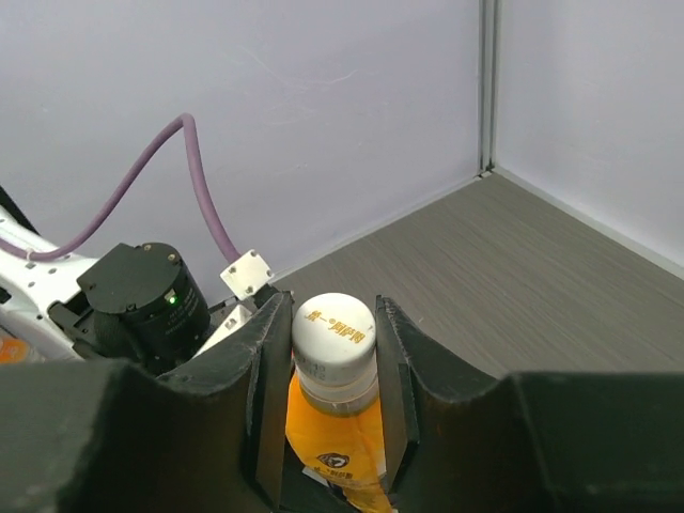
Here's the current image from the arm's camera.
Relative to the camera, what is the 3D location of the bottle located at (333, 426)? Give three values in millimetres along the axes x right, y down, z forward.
(-4, 64, 157)
